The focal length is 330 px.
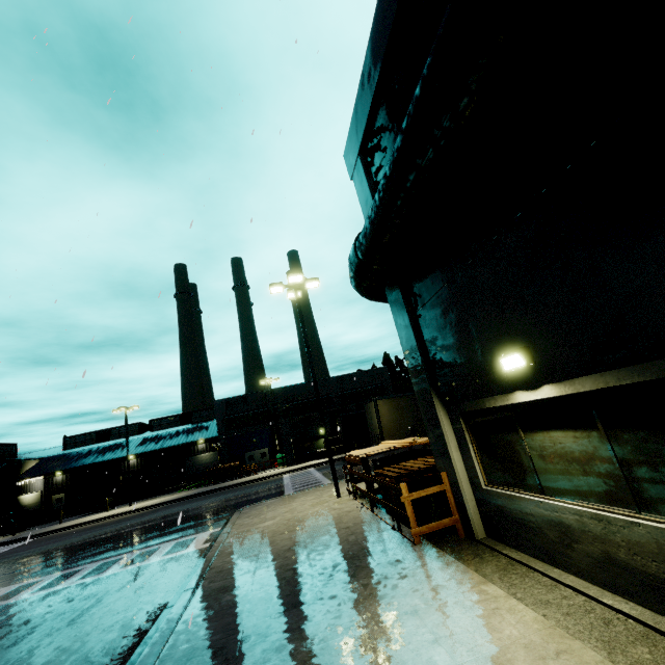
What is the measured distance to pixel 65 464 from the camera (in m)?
42.4

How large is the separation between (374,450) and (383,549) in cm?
465

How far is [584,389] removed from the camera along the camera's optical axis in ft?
13.6

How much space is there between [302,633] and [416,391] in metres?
5.30

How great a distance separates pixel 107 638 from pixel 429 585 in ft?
21.6

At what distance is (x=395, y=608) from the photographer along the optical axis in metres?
4.89

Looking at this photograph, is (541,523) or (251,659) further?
(541,523)

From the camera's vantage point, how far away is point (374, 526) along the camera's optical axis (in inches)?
352

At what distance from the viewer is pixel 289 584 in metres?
6.55

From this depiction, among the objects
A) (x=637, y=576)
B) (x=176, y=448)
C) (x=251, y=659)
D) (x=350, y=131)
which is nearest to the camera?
(x=637, y=576)

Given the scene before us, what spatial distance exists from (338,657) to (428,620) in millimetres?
1258

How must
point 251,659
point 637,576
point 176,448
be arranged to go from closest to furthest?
point 637,576
point 251,659
point 176,448

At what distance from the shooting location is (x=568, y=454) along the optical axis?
4.68m

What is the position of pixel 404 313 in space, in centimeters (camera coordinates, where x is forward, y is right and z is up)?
(836, 182, 48)

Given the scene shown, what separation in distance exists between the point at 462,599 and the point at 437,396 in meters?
3.75

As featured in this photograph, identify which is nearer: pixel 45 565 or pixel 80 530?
pixel 45 565

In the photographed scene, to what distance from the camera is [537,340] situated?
15.5 feet

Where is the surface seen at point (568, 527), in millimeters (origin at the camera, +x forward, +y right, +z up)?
(4738, 3369, -2776)

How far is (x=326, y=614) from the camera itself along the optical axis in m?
5.15

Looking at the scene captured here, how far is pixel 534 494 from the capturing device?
5422 millimetres

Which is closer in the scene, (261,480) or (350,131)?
(350,131)

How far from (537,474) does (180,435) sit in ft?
164

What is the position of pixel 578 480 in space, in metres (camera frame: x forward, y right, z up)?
(4.61, 3.40, -2.05)
